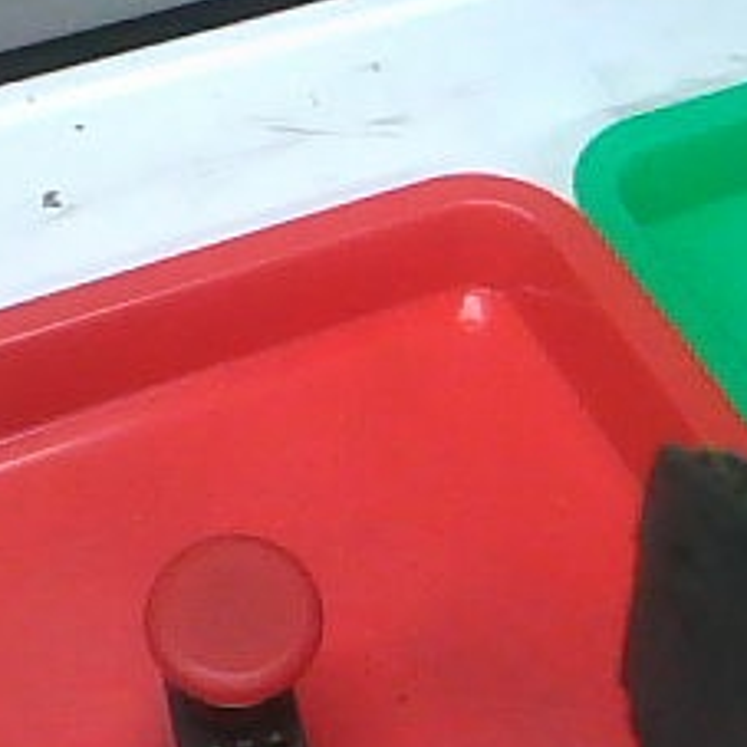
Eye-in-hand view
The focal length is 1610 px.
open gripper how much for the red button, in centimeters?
About 4 cm

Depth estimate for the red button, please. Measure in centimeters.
About 34 cm

